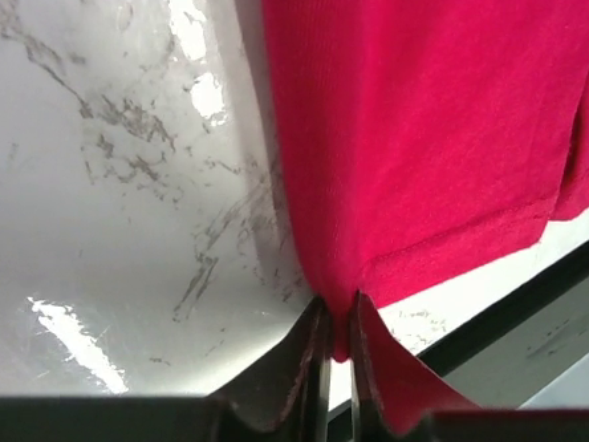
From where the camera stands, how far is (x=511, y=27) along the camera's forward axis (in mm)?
117

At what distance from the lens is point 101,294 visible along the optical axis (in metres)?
0.108

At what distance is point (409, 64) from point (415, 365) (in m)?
0.061

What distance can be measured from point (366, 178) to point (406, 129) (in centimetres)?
1.5

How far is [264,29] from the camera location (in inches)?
3.62

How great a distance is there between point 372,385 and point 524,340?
0.215 meters

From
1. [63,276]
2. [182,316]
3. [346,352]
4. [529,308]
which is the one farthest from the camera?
[529,308]

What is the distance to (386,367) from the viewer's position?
9.1cm

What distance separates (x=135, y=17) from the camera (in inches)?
3.19

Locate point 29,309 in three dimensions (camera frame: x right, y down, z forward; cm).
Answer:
(-4.9, 1.7, 10.1)

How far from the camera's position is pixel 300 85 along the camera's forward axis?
0.319 feet

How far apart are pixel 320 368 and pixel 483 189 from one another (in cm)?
7.2

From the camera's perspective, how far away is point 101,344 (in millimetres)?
116

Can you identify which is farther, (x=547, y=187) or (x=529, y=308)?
(x=529, y=308)

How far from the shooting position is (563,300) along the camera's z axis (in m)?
0.262

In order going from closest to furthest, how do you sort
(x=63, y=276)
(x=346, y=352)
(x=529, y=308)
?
(x=63, y=276)
(x=346, y=352)
(x=529, y=308)

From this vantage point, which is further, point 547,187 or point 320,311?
point 547,187

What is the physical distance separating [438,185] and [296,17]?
0.220ft

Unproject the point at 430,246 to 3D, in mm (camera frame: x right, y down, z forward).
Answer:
(41, 8, 152)

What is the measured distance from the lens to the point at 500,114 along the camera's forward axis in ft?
0.438

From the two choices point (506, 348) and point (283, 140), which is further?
point (506, 348)

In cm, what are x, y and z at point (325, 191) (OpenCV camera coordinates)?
(0.7, -0.6, 11.3)

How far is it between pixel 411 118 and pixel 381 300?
0.059 m
